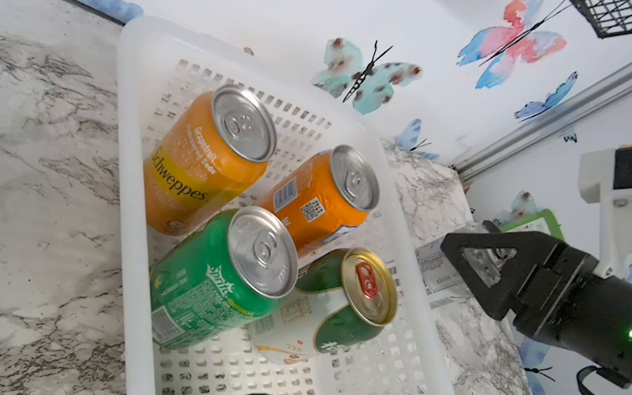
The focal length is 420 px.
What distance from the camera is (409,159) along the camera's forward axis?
28.74 inches

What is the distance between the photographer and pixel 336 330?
287 mm

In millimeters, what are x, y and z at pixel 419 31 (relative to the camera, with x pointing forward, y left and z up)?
(558, -112, 177)

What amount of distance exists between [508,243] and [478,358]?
0.339 metres

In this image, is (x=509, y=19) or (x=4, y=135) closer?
(x=4, y=135)

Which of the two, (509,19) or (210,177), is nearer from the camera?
(210,177)

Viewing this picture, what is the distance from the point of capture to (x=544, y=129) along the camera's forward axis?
801 millimetres

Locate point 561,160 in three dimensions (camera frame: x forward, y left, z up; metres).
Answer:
(0.798, -0.381, 0.048)

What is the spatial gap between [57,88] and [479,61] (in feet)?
1.721

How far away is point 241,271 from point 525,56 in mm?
566

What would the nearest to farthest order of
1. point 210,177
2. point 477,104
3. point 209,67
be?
1. point 210,177
2. point 209,67
3. point 477,104

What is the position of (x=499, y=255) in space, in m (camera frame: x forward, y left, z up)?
(0.361, -0.135, -0.045)

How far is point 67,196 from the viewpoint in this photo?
0.285 m

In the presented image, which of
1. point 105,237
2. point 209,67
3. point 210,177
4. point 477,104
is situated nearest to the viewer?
point 210,177

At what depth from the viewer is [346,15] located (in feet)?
1.663

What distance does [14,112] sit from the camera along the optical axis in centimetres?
28.2

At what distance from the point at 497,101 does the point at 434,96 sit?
0.383ft

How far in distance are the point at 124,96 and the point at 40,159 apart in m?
0.110

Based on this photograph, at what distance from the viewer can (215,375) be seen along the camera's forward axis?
0.310 meters

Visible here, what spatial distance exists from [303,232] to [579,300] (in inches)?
7.34

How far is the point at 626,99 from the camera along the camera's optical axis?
2.504 ft

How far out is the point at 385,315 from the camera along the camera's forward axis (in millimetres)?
294
